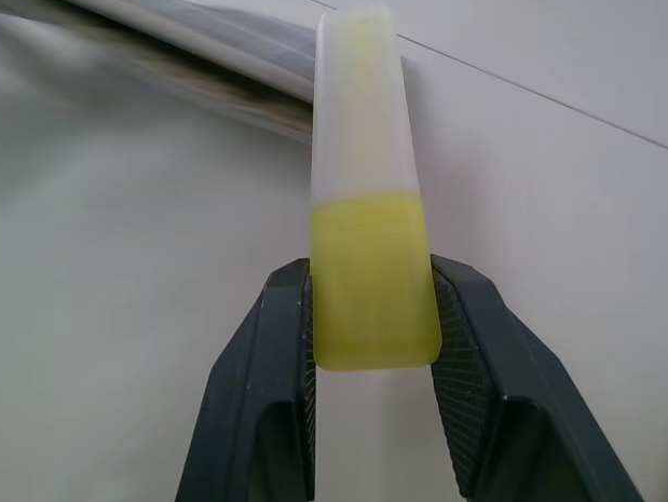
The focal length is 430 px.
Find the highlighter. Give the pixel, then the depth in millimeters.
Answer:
(364, 193), 95 millimeters

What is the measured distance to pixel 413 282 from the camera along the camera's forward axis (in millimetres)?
84

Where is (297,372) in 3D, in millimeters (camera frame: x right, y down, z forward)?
(-5, 18, 62)

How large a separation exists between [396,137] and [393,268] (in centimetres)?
3.6

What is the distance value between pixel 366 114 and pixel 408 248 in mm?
42

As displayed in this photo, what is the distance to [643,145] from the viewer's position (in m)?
0.216

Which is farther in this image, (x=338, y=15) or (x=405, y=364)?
(x=338, y=15)

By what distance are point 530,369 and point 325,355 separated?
36 mm

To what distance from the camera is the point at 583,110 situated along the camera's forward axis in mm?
235

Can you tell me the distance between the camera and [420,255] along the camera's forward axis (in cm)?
8.7

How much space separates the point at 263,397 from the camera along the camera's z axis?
60mm

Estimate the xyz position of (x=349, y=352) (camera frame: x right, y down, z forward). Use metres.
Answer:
(0.003, 0.019, 0.081)

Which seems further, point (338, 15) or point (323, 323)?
point (338, 15)

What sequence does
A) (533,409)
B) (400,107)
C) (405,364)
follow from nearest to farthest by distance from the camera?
(533,409) < (405,364) < (400,107)

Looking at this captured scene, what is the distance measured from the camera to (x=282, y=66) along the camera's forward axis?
15.7cm

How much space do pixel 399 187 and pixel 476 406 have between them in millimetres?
49

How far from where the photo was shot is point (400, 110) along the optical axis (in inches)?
4.35

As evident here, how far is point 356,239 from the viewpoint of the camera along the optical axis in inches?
3.52
